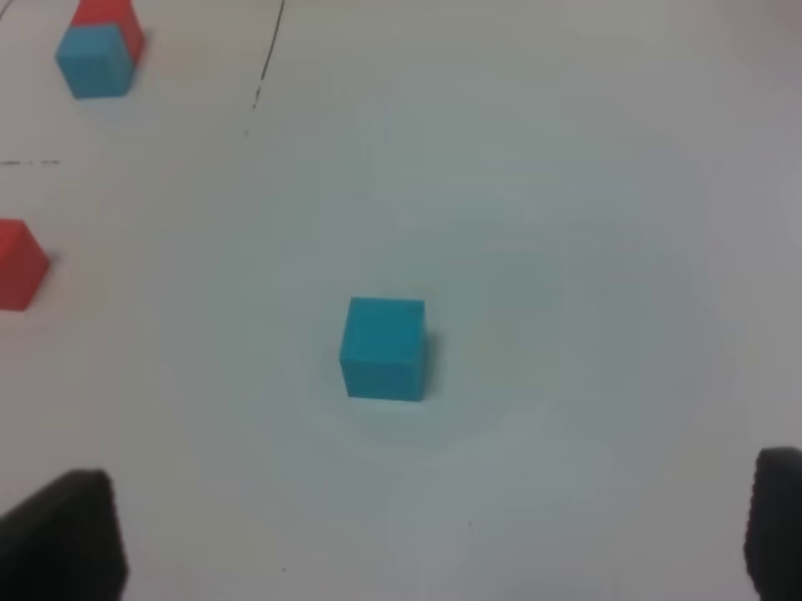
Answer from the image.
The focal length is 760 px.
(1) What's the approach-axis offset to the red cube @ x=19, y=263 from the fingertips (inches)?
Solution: 13.0
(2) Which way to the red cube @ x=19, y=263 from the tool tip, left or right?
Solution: left
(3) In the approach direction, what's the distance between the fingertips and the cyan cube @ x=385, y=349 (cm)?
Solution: 24.6
